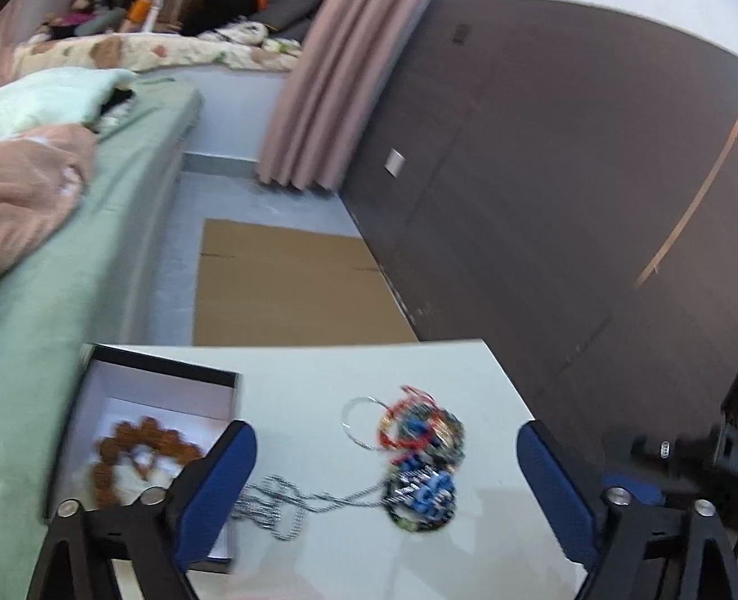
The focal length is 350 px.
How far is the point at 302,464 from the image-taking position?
22.8 cm

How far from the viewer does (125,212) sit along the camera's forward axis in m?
0.394

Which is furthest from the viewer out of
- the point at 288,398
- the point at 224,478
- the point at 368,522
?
the point at 288,398

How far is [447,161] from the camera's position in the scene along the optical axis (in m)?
1.059

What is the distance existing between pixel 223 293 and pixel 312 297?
28.8 cm

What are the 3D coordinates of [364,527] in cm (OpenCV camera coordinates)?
(-0.5, 15.9, 20.5)

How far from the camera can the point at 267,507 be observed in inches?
7.59

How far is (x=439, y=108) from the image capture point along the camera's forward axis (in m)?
1.102

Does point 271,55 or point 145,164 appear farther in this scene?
point 271,55

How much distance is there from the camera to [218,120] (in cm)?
134.7

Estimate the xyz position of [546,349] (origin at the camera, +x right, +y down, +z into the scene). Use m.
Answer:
(0.405, 0.107, 0.708)

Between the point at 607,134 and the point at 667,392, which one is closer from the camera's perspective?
the point at 667,392

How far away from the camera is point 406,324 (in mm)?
1165

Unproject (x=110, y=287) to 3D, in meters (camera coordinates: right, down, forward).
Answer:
(-0.308, -0.021, 0.327)

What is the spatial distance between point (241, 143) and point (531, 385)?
5.178ft

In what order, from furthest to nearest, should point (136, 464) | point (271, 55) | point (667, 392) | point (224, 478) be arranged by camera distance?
point (271, 55) > point (667, 392) > point (136, 464) > point (224, 478)

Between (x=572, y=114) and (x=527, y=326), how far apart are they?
554 millimetres

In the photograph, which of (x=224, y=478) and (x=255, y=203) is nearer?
(x=224, y=478)

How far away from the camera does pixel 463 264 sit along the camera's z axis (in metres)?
0.971

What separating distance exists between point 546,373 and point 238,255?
998 millimetres

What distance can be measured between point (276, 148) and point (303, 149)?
13.9 centimetres

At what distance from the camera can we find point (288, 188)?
167.3cm

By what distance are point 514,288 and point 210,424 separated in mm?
769
